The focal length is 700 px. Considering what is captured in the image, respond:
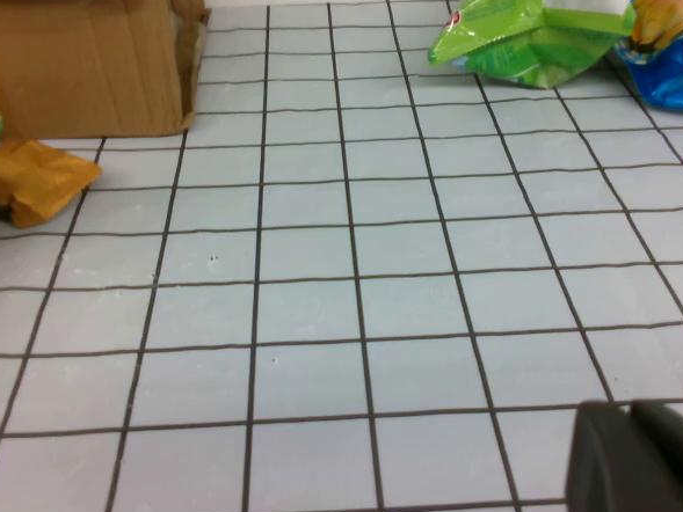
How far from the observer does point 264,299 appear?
0.32 m

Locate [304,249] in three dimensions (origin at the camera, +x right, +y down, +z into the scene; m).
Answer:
(-0.018, -0.003, 0.349)

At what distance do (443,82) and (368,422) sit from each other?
0.28 meters

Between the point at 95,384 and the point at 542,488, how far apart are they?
0.585 feet

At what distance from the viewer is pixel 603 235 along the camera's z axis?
0.36 meters

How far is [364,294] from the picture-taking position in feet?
1.07

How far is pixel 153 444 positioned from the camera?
0.875ft

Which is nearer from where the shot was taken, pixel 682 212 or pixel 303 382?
pixel 303 382

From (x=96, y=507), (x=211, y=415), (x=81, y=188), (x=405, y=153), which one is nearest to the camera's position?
(x=96, y=507)

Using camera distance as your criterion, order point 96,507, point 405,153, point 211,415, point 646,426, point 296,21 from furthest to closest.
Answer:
point 296,21, point 405,153, point 211,415, point 96,507, point 646,426

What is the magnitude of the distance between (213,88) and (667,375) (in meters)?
0.32

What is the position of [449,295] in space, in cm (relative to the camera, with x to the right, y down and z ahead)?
(5.0, 1.9, 32.5)

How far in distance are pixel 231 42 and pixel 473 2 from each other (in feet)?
0.60

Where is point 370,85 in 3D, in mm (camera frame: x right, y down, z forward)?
(19, -114, 469)

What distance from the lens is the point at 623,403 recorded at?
281 millimetres

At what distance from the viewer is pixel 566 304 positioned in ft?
1.05

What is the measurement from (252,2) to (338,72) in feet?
0.41

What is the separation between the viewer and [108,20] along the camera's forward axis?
1.190 ft

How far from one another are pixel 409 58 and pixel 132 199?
0.745 feet

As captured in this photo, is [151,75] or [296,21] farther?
[296,21]

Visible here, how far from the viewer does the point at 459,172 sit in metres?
0.40

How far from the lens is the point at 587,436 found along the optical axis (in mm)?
108
